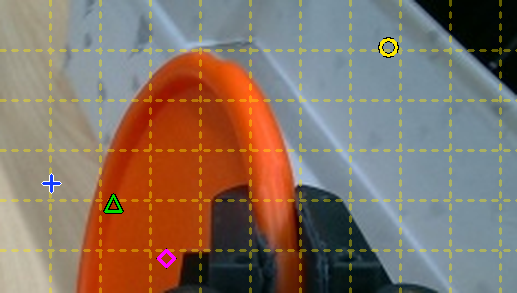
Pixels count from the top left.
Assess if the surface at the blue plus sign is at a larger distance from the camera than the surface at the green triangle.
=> Yes
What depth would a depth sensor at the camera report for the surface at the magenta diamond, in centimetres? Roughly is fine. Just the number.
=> 20
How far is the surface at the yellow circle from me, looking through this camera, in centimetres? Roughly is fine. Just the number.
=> 51
